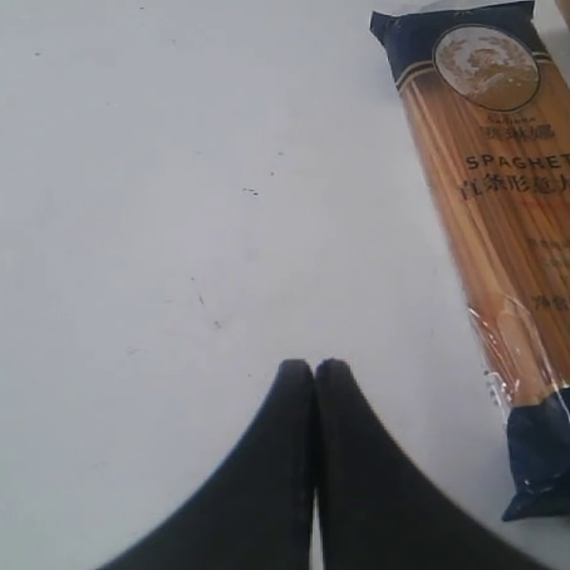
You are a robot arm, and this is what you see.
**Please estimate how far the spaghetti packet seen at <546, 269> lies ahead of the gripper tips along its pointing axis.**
0.084 m

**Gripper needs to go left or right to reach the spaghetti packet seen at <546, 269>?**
right

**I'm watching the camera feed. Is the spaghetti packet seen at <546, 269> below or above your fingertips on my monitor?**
above

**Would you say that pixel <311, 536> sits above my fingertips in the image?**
no

